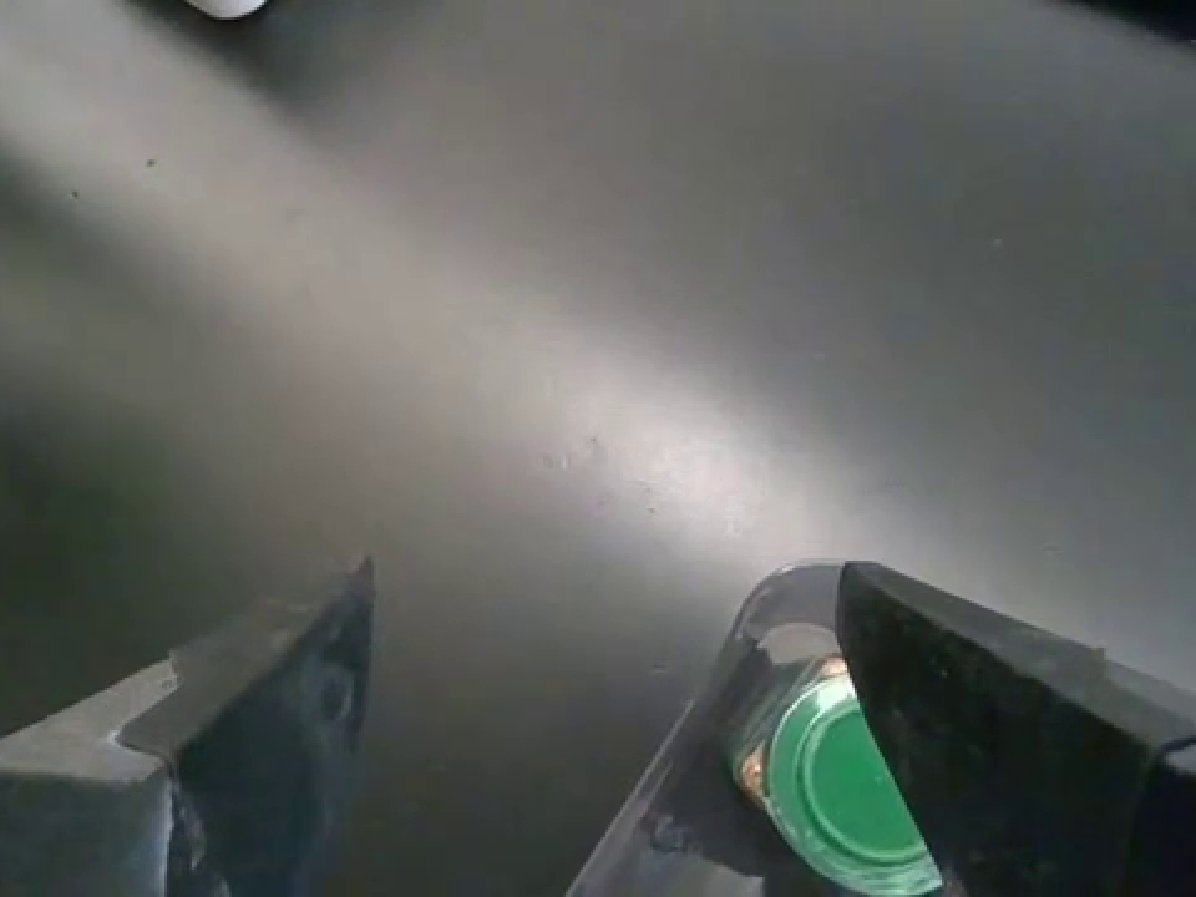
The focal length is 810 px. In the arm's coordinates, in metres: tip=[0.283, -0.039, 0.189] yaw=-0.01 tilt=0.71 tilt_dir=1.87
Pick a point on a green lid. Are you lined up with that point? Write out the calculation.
Green lid: at (838, 811)
Spot straight below the gripper: (702, 666)
Error right in the image ~ 0.032 m
Error up in the image ~ -0.036 m
Image right, in the arm's axes = (cos(yaw), sin(yaw)) = (cos(-0.01), sin(-0.01)) = (1.000, -0.010)
Image up, in the arm's axes = (-sin(yaw), cos(yaw)) = (0.010, 1.000)
Move = error right * image right + error up * image up = 0.032 * (1.000, -0.010) + (-0.036) * (0.010, 1.000) = (0.032, -0.036) m
Target = tip + move = (0.283, -0.039) + (0.032, -0.036) = (0.315, -0.075) m
Length of the move = sqrt(0.032**2 + (-0.036)**2) = 0.048 m
Lined up (within 0.02 m)? 0.048 >= 0.02, so no
